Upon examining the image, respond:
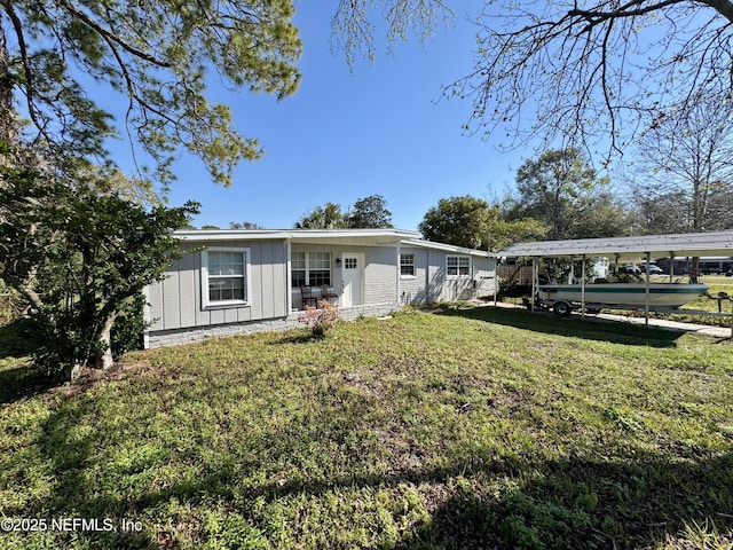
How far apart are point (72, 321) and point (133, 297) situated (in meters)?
0.81

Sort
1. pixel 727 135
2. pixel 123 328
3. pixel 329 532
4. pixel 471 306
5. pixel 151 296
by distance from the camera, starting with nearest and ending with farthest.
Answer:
pixel 329 532 → pixel 727 135 → pixel 123 328 → pixel 151 296 → pixel 471 306

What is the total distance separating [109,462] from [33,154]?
6.49 m

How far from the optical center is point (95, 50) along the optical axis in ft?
19.3

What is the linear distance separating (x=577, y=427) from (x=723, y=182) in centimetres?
375

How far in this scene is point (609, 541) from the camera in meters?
1.92

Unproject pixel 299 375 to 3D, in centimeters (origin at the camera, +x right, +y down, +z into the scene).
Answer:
(-108, 162, 469)

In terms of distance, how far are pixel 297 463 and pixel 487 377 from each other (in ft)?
10.5

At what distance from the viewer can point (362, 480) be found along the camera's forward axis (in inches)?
97.7

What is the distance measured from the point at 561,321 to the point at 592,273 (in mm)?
9439

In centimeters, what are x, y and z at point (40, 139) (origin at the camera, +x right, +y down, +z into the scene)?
(-672, -280, 598)

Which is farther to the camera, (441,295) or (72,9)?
(441,295)

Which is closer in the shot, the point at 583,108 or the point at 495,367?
the point at 583,108

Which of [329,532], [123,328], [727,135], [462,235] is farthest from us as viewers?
[462,235]

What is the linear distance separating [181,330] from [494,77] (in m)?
7.59

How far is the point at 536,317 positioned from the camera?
10.2 metres

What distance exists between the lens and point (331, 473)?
2553mm

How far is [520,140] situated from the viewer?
400 centimetres

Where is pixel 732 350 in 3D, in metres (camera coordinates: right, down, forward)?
(7.68, 1.57, 6.09)

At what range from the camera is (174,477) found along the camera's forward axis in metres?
2.50

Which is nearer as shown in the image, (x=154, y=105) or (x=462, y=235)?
(x=154, y=105)

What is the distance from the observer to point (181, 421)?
3359 millimetres

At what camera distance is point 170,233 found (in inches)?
192
